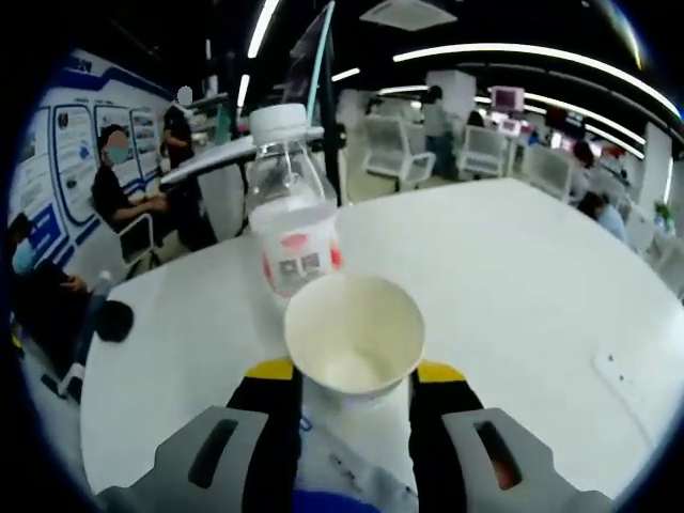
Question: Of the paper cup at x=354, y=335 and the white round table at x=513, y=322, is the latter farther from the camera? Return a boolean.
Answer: true

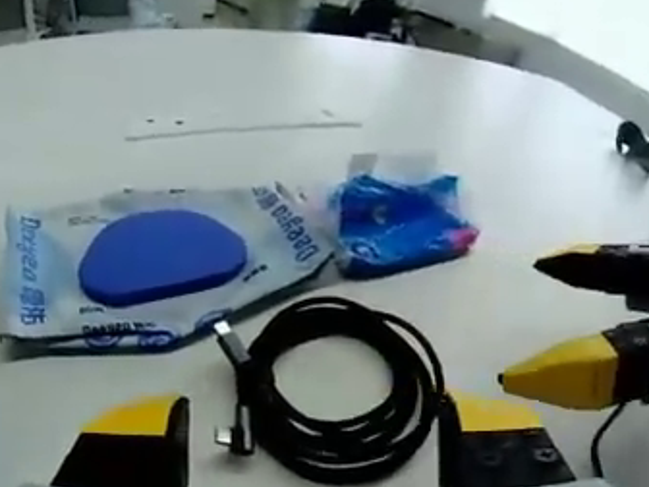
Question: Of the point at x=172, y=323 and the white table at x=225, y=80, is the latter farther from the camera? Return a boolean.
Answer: true

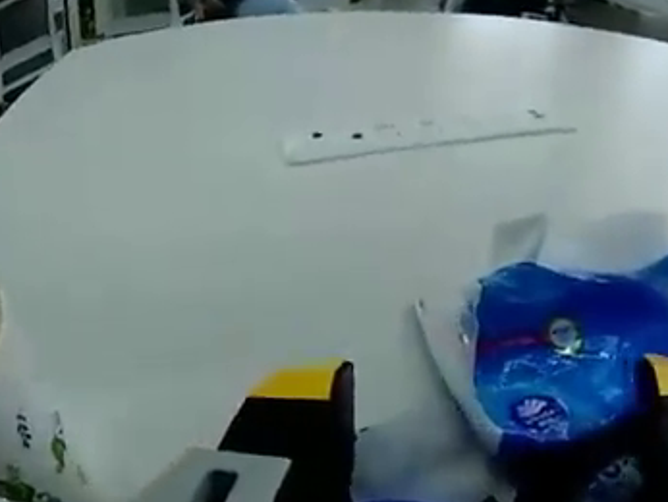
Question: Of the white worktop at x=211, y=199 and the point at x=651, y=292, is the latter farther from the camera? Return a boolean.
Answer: false

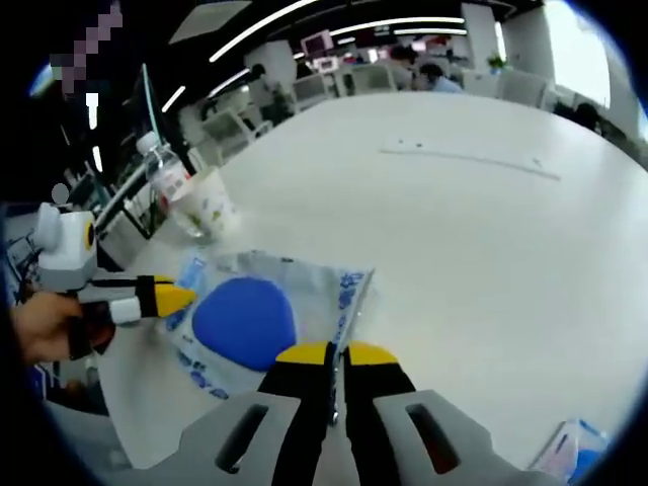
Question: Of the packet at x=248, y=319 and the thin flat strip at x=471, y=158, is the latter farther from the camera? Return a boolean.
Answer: true

